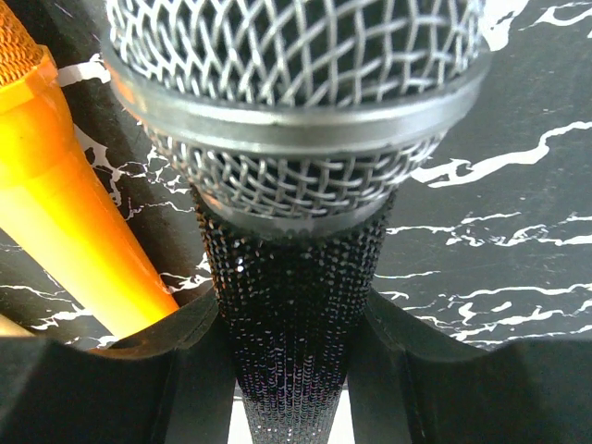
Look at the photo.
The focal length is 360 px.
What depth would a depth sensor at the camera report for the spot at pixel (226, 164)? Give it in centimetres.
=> That's 5.3 centimetres.
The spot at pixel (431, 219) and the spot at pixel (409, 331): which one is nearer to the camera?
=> Going with the spot at pixel (409, 331).
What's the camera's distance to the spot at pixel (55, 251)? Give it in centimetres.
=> I'd estimate 12.9 centimetres.
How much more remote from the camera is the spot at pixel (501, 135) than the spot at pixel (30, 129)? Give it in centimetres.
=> It's 3.8 centimetres farther away.
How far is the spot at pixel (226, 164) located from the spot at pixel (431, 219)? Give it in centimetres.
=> Somewhere around 13.6 centimetres.
